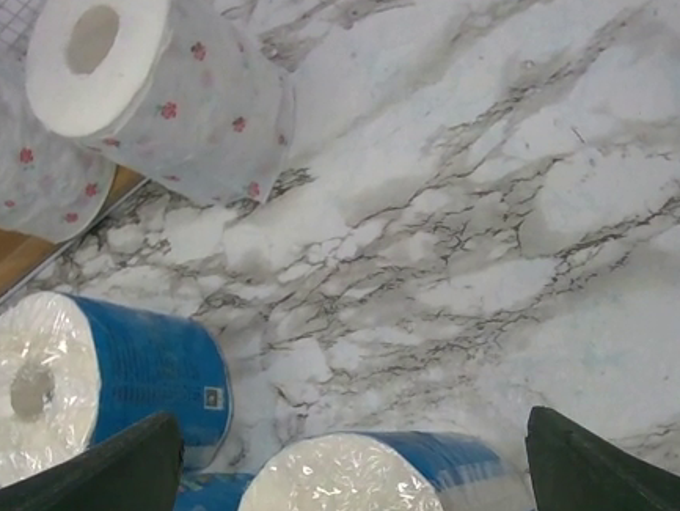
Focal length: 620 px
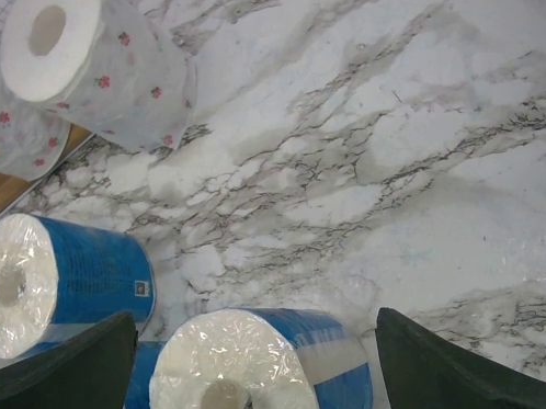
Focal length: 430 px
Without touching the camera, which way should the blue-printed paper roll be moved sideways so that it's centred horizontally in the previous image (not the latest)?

right

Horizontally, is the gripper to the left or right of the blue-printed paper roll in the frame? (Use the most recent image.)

right

